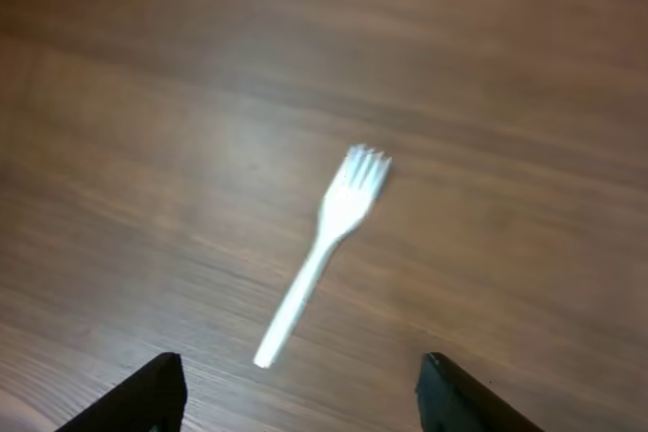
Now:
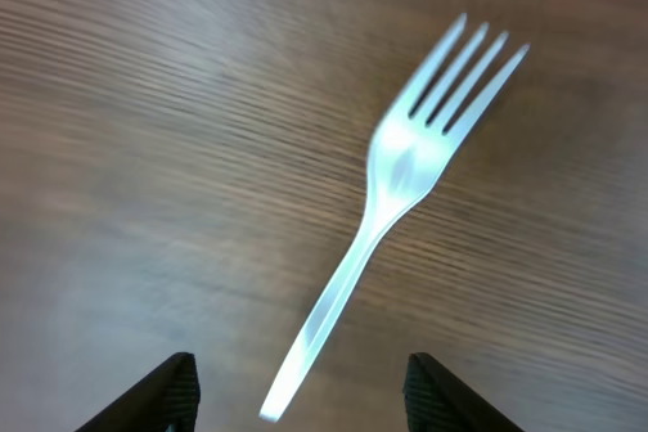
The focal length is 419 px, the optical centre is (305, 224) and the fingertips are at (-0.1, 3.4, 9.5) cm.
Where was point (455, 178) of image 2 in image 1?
[371, 223]
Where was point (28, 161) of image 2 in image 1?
[154, 199]
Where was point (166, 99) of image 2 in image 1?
[225, 174]
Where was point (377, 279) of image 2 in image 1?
[328, 277]
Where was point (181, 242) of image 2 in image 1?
[221, 247]
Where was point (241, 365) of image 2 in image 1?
[243, 325]
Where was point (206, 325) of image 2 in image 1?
[227, 298]
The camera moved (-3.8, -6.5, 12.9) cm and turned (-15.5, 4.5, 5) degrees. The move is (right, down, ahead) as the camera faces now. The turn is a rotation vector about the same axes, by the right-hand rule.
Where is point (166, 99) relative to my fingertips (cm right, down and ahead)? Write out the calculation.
In image 1: (225, 174)
Lens distortion: small
Without the rotation = (225, 174) rotated by (15.5, -4.5, -5) degrees = (173, 60)
Disparity in y = 60 − 99 = -39 px
Pixels from centre = 60 − 224 = -164 px
Depth = (focal length × move down − pixels from centre × move ahead) / disparity = (419 × (-6.5) − (-164) × 12.9) / (-39) = (-2723.5 − (-2115.6)) / (-39) = -607.9 / (-39) = 15.6 cm
Right of the camera = (x − centre x) × depth / focal length = (166 − 305) × 15.6 / 419 = -5.2 cm
Down from the camera = (y − centre y) × depth / focal length = (99 − 224) × 15.6 / 419 = -4.7 cm
From the fingertips = (right, down, depth) − fingertips = (-5.2, -4.7, 15.6) − (-0.1, 3.4, 9.5) = (-5.1, -8.1, 6.1) cm
Between the fingers? no
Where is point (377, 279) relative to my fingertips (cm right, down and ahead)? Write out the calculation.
In image 1: (328, 277)
Lens distortion: small
Without the rotation = (328, 277) rotated by (15.5, -4.5, -5) degrees = (294, 162)
Disparity in y = 162 − 279 = -117 px
Pixels from centre = 162 − 224 = -62 px
Depth = (focal length × move down − pixels from centre × move ahead) / disparity = (419 × (-6.5) − (-62) × 12.9) / (-117) = (-2723.5 − (-799.8)) / (-117) = -1923.7 / (-117) = 16.4 cm
Right of the camera = (x − centre x) × depth / focal length = (377 − 305) × 16.4 / 419 = 2.8 cm
Down from the camera = (y − centre y) × depth / focal length = (279 − 224) × 16.4 / 419 = 2.2 cm
From the fingertips = (right, down, depth) − fingertips = (2.8, 2.2, 16.4) − (-0.1, 3.4, 9.5) = (2.9, -1.2, 6.9) cm
Between the fingers? no
